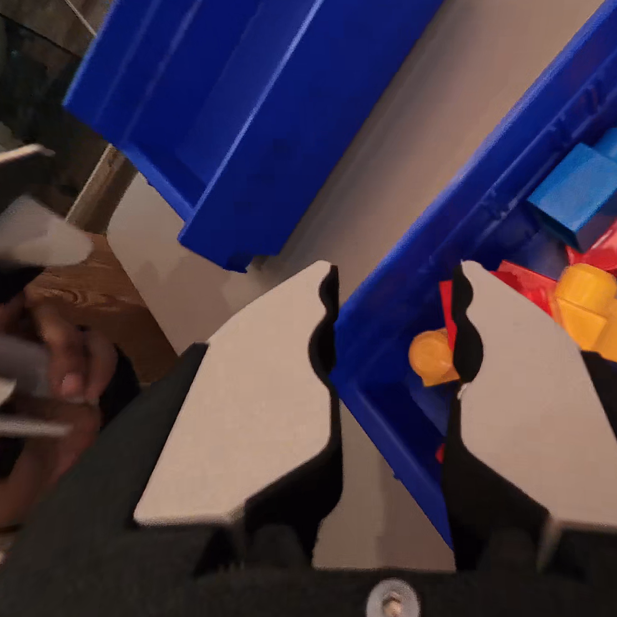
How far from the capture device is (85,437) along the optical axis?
277 mm

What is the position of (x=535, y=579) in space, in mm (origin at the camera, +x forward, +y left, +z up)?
(48, -27, -32)

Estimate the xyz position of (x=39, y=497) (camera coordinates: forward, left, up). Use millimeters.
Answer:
(261, 128, -95)

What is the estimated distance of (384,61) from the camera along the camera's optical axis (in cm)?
32.1

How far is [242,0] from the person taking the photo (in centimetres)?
43.2

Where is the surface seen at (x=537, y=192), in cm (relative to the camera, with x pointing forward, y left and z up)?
(20.3, -11.6, 5.8)

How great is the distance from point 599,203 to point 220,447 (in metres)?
0.197

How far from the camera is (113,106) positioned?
1.458ft

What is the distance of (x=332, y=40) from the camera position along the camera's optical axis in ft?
0.918

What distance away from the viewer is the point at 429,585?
0.050m

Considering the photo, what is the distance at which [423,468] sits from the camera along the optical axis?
0.246 m

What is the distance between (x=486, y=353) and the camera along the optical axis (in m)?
0.086

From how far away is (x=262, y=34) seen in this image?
43.7cm
